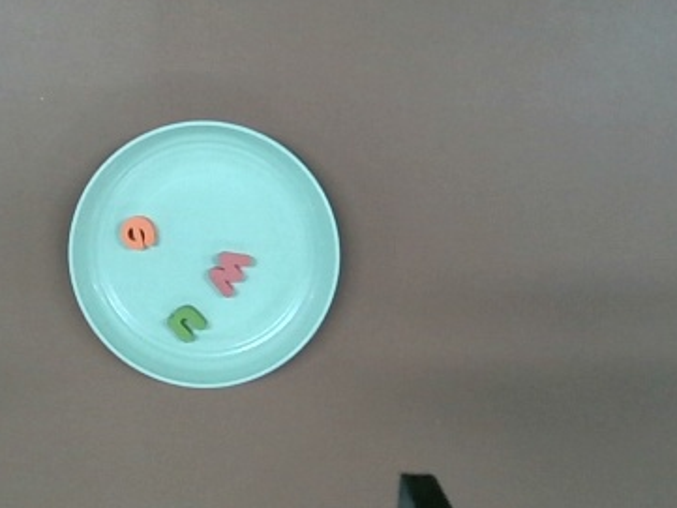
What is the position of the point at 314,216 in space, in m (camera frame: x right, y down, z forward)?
(-0.019, -0.028, 0.534)

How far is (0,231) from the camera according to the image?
529 mm

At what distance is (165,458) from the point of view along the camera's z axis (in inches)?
22.66

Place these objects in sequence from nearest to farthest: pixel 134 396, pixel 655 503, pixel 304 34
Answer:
pixel 304 34
pixel 134 396
pixel 655 503

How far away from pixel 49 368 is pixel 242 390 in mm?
154

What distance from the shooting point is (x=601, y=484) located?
2.005ft

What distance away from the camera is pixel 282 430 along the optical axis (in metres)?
0.579

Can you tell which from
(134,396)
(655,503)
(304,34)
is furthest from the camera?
(655,503)

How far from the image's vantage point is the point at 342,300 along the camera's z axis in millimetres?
564

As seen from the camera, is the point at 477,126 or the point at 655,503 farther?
the point at 655,503

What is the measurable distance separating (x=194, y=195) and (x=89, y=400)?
186 millimetres

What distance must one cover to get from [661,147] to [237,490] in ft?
1.367

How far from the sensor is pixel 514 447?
599 millimetres

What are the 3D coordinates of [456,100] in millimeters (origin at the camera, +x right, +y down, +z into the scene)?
(85, -113, 544)

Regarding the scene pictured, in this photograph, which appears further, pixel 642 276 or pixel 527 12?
pixel 642 276

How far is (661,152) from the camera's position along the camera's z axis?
22.26 inches

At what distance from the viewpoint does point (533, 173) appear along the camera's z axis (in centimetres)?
55.9

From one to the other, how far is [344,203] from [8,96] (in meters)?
0.264

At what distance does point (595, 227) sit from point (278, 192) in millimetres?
239

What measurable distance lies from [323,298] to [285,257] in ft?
0.138

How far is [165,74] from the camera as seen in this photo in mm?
519

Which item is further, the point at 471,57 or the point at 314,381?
the point at 314,381

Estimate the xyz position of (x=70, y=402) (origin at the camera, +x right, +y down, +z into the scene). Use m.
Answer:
(-0.214, 0.119, 0.560)
